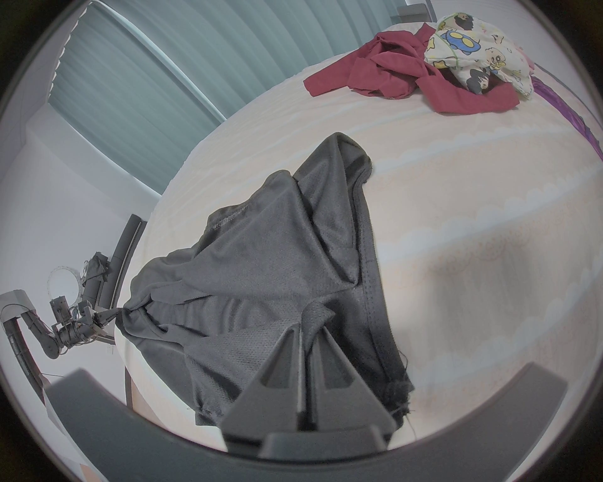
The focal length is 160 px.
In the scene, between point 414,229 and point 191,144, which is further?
point 191,144

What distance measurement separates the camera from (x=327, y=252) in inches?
4.10

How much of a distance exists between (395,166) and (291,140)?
0.576 ft

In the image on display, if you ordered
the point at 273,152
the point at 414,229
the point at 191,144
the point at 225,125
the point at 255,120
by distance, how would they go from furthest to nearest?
1. the point at 191,144
2. the point at 225,125
3. the point at 255,120
4. the point at 273,152
5. the point at 414,229

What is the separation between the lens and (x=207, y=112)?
1.11m

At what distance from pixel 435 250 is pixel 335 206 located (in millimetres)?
71

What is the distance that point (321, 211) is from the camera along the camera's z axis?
116 millimetres

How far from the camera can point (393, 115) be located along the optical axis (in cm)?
15.0

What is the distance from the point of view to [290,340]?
71 millimetres

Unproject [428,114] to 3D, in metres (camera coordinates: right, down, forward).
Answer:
(0.146, -0.146, 0.125)

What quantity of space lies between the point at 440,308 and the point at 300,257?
91mm

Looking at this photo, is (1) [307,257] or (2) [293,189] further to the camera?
(2) [293,189]

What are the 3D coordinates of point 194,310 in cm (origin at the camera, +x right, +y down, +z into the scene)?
(-11.5, 7.4, 14.7)

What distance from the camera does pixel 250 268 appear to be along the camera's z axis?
0.12 meters

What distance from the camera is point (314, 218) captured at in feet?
0.39

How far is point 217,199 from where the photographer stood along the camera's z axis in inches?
10.50

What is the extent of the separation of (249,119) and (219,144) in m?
0.15

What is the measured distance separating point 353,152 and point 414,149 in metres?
0.06

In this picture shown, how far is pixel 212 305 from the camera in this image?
138 mm

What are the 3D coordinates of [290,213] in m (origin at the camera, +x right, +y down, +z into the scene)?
(-0.008, -0.021, 0.123)

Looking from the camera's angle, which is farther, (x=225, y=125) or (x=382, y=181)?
(x=225, y=125)

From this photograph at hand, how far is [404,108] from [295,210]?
7.77 inches

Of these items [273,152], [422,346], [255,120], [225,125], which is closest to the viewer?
[422,346]
